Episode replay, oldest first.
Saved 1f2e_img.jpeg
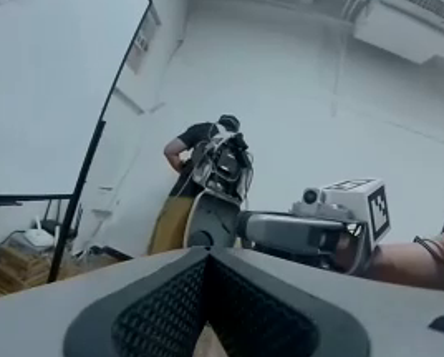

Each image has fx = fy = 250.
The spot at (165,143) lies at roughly 237 centimetres from the camera.
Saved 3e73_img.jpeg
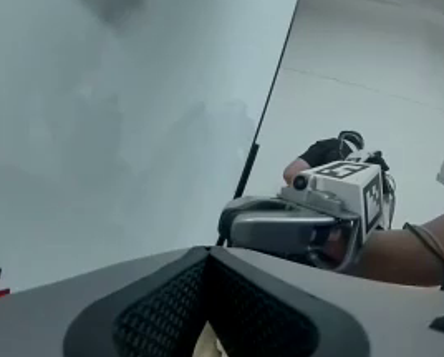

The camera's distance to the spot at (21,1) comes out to 8 centimetres.
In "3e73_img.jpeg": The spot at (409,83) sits 186 centimetres from the camera.
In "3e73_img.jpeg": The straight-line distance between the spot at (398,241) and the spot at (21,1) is 43 centimetres.
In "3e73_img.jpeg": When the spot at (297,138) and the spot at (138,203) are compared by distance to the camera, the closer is the spot at (138,203).
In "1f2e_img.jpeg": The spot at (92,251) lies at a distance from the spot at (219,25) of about 266 centimetres.
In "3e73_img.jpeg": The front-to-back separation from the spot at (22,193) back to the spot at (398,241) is 17 centimetres.
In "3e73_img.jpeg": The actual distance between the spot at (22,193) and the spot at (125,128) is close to 10 centimetres.
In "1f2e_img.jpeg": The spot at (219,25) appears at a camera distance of 240 centimetres.
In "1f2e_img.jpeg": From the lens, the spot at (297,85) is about 237 centimetres away.
